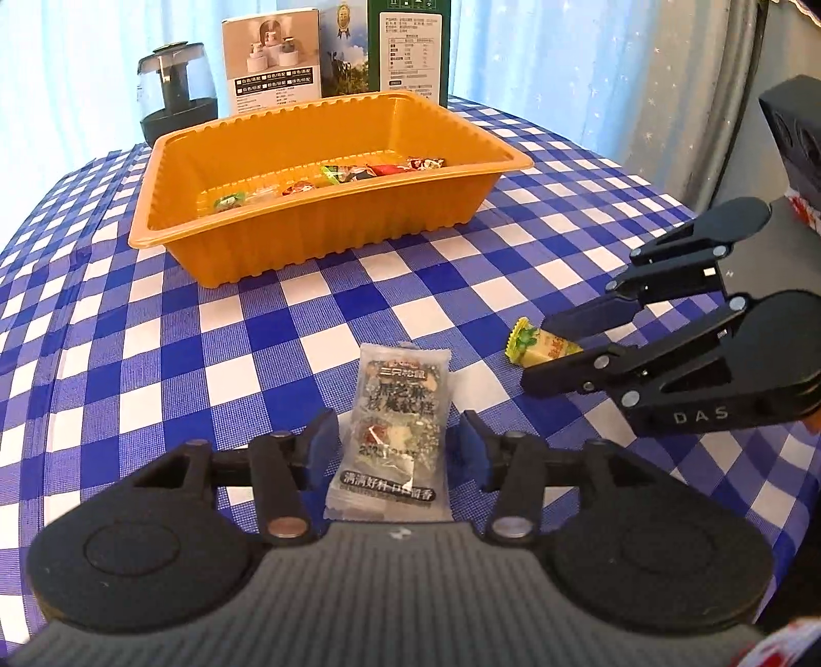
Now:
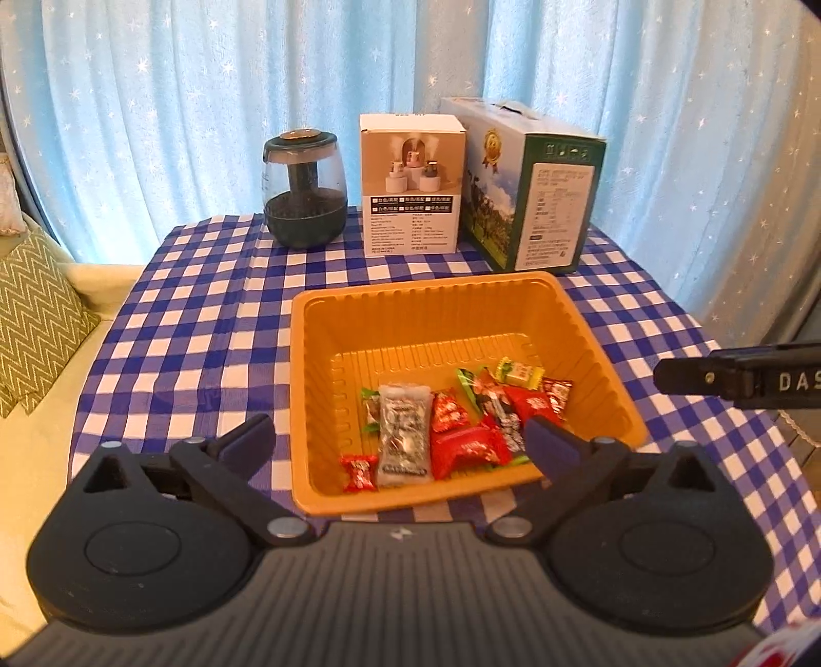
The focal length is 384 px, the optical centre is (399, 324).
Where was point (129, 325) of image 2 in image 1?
[18, 242]
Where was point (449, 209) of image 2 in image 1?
[310, 80]
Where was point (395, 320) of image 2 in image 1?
[256, 145]
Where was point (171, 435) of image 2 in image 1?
[43, 296]
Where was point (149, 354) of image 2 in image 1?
[33, 251]
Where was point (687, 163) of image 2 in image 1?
[556, 44]
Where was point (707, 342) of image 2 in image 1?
[599, 159]
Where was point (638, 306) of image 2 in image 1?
[516, 135]
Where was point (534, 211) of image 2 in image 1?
[388, 57]
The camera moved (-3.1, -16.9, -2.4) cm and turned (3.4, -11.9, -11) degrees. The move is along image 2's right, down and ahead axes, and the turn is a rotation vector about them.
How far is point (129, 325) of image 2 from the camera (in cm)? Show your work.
Match in image 1: (18, 242)
Lens distortion: too large to triangulate
Depth by eye ≈ 41.4 cm
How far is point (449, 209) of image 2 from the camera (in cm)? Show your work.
Match in image 1: (310, 80)
Lens distortion: too large to triangulate
Depth by eye ≈ 50.5 cm
